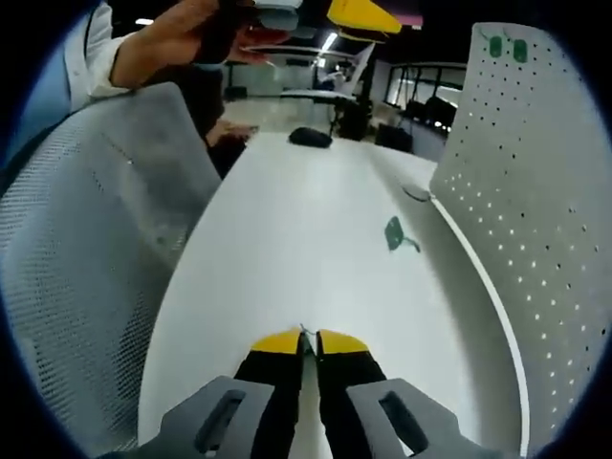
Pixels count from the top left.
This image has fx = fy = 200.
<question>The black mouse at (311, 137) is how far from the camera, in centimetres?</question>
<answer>It's about 40.7 centimetres away.</answer>
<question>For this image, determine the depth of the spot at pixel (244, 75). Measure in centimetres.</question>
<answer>Roughly 397.0 centimetres.</answer>
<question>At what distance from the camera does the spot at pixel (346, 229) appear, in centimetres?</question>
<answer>The spot at pixel (346, 229) sits about 22.4 centimetres away.</answer>
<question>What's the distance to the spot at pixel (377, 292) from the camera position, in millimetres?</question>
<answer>Its depth is about 168 millimetres.</answer>
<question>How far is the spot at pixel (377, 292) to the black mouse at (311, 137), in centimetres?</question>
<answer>It's about 36.3 centimetres.</answer>
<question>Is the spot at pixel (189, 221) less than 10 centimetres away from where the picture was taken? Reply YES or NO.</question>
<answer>NO</answer>
